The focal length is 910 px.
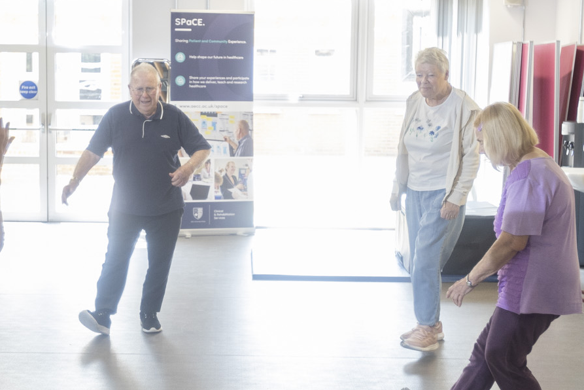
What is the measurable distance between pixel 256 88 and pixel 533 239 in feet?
24.9

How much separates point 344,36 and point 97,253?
414cm

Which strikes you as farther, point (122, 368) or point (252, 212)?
point (252, 212)

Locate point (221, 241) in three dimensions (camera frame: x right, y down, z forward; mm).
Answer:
(-743, 481, 9491)

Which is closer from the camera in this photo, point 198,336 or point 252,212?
point 198,336

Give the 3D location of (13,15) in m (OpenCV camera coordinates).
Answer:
(-3.27, -2.11, 10.48)

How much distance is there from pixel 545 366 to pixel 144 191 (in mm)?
2484

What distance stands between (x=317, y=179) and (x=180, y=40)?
3.16 metres

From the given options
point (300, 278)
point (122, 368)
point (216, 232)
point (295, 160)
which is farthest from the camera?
point (295, 160)

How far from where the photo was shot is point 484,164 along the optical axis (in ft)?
36.7

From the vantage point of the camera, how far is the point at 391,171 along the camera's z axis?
1116cm

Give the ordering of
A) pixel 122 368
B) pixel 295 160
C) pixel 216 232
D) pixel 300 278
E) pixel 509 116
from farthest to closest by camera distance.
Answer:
pixel 295 160
pixel 216 232
pixel 300 278
pixel 122 368
pixel 509 116

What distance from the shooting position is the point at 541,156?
11.8ft

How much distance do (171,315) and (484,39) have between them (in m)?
6.08

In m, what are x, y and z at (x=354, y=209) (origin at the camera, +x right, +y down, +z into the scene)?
(0.74, 0.17, 11.13)

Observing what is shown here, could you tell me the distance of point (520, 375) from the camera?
144 inches

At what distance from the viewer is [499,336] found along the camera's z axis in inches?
141

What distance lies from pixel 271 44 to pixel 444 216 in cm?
634

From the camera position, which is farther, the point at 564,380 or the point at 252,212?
the point at 252,212

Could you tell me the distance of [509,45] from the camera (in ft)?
33.0

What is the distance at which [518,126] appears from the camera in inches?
142

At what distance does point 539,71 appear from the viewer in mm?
9687

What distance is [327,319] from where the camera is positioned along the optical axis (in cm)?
619
